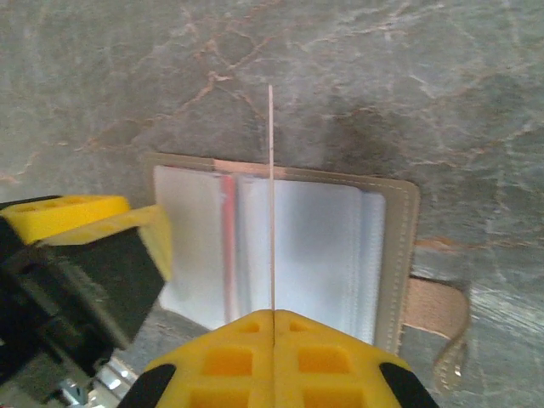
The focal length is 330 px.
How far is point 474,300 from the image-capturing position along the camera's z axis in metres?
0.126

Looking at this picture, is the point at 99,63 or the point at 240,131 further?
the point at 99,63

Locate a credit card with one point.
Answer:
(271, 195)

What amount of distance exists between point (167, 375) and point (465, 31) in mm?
131

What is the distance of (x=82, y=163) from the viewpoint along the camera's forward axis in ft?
0.826

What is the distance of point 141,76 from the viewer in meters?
0.197

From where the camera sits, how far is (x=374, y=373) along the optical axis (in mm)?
60

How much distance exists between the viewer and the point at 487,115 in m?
0.111

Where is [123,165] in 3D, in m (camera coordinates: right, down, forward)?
(-0.103, -0.024, 0.225)

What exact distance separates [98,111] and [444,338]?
24.3cm

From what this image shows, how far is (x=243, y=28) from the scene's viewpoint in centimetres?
15.4

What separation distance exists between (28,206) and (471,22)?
217 mm

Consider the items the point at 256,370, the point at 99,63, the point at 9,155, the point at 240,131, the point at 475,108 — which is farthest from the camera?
the point at 9,155

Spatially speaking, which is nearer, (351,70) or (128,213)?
(351,70)

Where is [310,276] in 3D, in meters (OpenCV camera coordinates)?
(0.016, 0.035, 0.153)

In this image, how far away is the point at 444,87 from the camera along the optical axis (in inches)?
4.57

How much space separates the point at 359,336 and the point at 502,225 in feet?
0.248

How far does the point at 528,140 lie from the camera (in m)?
0.107
